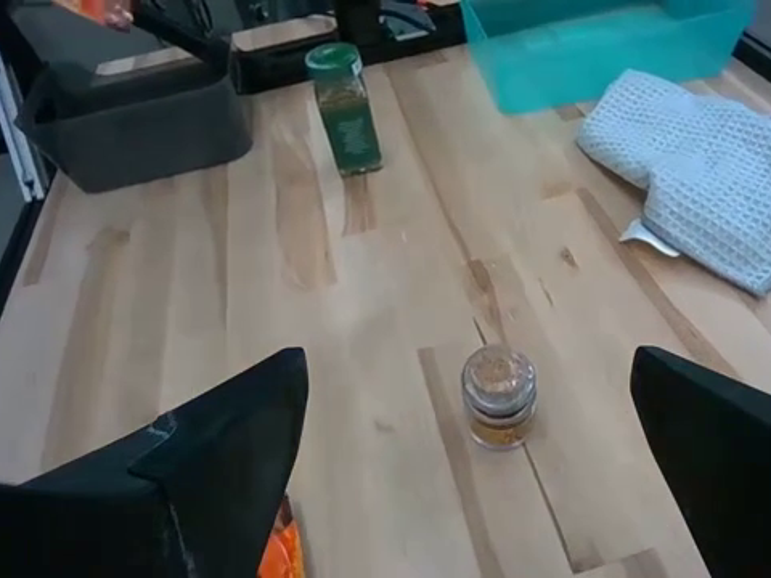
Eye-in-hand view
[request] The tiny grey-lidded jar seen at <497, 378> is the destination. Which way should the green-capped jar seen at <333, 58> be pushed: left or right?
[reply] right
[request] With respect to the camera, is the green-capped jar seen at <333, 58> moved farther or closer when it's brought to the tiny grey-lidded jar seen at <497, 378>?
[reply] closer
[request] Which vertical direction in the frame gets the green-capped jar seen at <333, 58> over to the tiny grey-lidded jar seen at <497, 378>?
[reply] down
